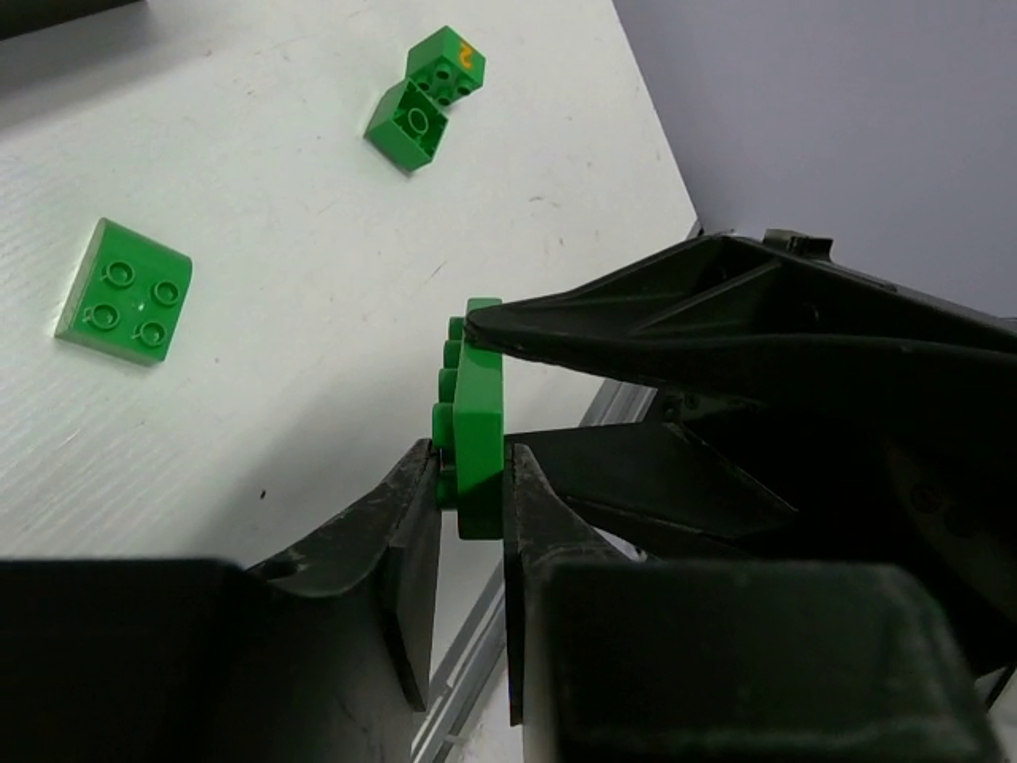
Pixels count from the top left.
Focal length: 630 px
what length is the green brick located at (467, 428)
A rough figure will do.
About 0.05 metres.
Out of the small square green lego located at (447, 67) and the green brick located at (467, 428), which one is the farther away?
Looks like the small square green lego.
